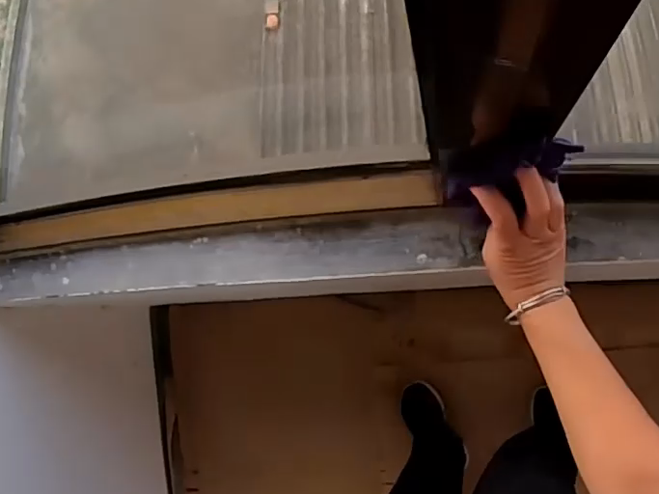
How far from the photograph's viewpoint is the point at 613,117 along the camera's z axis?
4276 millimetres

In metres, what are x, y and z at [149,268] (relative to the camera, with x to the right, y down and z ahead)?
(-0.231, 0.025, 0.742)

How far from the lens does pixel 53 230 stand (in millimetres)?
778

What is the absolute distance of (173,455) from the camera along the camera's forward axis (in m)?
1.411

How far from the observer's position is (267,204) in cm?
71.5

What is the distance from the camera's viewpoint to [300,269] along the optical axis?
0.720m

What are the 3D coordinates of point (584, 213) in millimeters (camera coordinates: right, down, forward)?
(299, -45, 658)

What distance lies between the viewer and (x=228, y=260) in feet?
2.393

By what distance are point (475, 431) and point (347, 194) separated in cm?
85.5

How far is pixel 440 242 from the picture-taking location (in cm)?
69.0

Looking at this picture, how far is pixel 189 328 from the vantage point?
1443 mm

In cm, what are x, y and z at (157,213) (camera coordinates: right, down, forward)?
(-22.1, -4.6, 74.4)

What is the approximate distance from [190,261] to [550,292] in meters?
0.440

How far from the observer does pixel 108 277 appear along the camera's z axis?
76.4 centimetres
